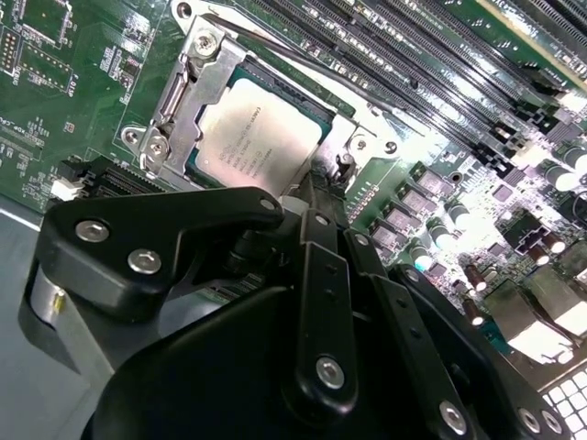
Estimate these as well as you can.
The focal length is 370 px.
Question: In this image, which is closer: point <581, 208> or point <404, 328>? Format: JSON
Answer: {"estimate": "point <404, 328>"}

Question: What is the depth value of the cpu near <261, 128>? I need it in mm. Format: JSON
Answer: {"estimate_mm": 142}

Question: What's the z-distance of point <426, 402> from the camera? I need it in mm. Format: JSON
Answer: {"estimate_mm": 65}

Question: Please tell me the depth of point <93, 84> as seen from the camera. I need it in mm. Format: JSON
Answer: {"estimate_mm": 146}

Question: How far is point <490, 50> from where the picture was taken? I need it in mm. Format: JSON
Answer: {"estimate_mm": 128}

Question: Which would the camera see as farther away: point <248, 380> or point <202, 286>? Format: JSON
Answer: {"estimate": "point <202, 286>"}

